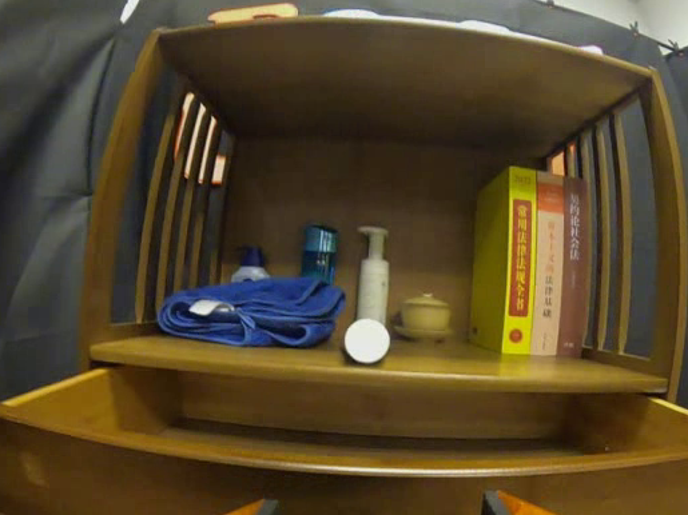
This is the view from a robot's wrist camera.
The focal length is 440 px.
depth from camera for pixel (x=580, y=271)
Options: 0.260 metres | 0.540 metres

0.540 metres

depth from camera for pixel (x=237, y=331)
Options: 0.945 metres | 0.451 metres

0.451 metres

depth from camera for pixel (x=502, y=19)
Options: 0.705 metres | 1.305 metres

1.305 metres

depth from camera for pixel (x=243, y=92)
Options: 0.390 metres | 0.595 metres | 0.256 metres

0.595 metres

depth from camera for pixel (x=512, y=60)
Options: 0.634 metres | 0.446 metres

0.446 metres

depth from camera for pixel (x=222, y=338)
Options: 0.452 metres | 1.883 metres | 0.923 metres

0.452 metres

